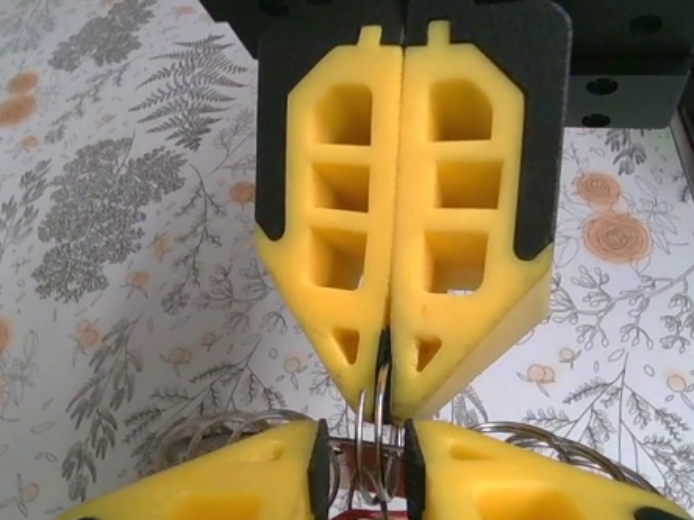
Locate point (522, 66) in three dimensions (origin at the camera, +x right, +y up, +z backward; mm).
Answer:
(27, 30, -91)

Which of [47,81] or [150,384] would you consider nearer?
[150,384]

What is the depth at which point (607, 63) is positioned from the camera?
0.128 m

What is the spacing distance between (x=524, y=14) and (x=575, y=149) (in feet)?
1.164

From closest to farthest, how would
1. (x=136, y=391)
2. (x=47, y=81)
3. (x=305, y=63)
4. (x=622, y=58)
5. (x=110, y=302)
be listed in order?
(x=305, y=63) < (x=622, y=58) < (x=136, y=391) < (x=110, y=302) < (x=47, y=81)

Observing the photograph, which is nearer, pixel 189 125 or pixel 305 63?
pixel 305 63

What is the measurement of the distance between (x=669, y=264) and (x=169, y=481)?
351 mm

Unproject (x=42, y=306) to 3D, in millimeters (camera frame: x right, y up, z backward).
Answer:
(-195, -30, -393)

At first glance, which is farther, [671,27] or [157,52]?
[157,52]

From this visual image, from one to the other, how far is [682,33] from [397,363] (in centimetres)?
8.7

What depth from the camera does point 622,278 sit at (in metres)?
0.351

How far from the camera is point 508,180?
9.3 cm

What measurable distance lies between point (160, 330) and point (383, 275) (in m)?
0.299

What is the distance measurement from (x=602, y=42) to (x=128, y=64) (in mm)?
511

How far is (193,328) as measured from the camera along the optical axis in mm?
369

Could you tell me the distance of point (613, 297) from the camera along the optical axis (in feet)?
1.131

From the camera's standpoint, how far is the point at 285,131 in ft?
0.339

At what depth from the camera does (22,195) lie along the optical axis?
18.07 inches

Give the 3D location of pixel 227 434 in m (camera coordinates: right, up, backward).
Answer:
(-0.063, -0.091, -0.325)

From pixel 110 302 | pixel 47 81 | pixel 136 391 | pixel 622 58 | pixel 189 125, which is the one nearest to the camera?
pixel 622 58

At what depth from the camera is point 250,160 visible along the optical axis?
0.452m

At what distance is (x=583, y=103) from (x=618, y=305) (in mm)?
234

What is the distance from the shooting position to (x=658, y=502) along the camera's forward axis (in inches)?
2.62
